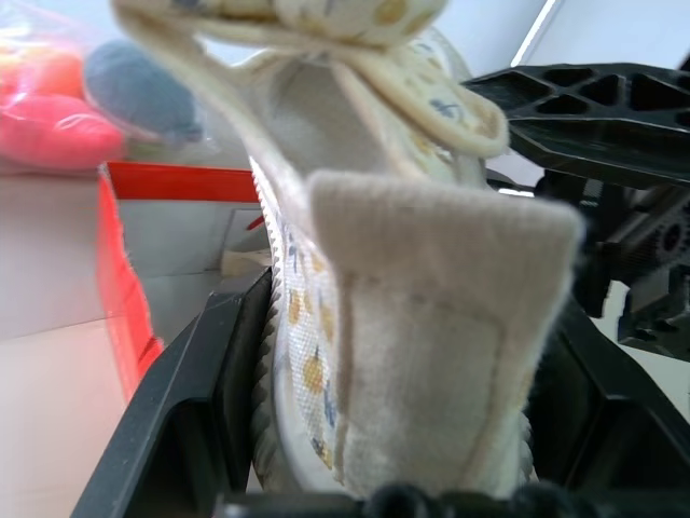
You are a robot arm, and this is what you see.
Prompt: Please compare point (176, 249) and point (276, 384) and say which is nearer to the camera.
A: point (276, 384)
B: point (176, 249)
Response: A

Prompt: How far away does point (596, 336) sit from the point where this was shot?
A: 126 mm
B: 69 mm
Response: B

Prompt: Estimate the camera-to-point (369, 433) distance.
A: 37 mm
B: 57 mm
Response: B

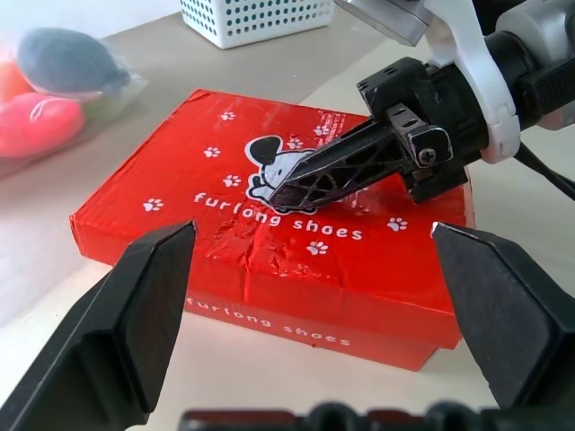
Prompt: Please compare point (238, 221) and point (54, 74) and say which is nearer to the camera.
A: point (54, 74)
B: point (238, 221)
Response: B

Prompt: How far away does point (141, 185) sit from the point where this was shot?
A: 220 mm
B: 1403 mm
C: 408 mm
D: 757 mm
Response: A

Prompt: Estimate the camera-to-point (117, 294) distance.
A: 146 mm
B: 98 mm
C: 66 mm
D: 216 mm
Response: C

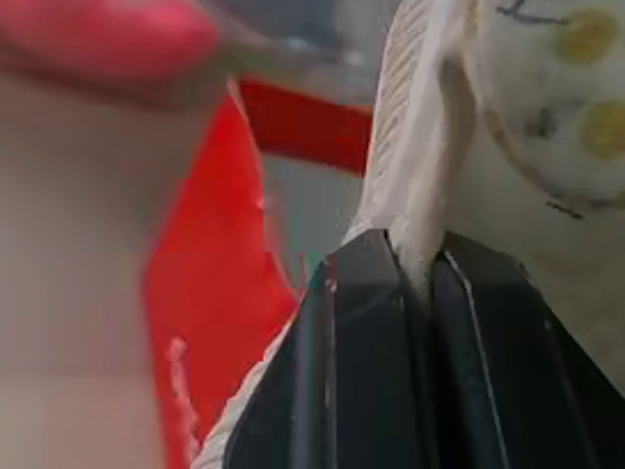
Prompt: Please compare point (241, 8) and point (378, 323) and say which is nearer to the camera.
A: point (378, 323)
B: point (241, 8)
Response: A

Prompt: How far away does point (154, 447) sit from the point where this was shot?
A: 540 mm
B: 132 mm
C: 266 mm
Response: C

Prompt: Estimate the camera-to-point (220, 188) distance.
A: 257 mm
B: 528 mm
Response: A

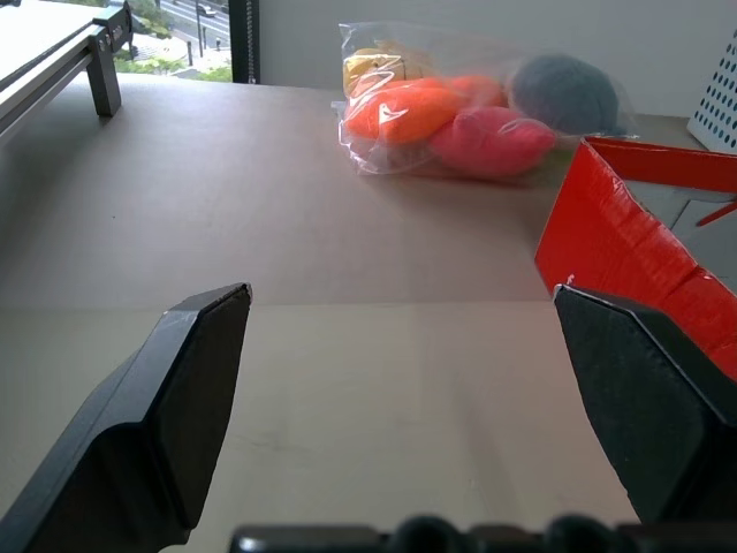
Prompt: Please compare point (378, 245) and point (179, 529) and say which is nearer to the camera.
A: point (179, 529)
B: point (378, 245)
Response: A

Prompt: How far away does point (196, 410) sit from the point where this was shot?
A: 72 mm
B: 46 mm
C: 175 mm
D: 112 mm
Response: A

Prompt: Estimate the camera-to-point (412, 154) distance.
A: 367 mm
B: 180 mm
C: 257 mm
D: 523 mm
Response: A

